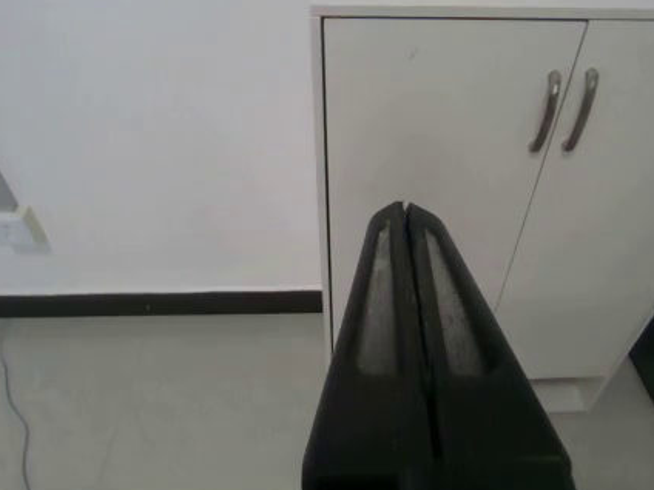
Q: is point x=179, y=267 more distant from the lens than point x=326, y=313
a. Yes
b. No
A: a.
Q: Judge whether point x=593, y=231 lies more than 200 cm away from the camera.
a. No
b. Yes
A: a.
Q: Give the depth of point x=26, y=190 relative to the camera.
a. 199.1 cm
b. 105.6 cm
c. 375.2 cm
d. 707.3 cm
A: b.
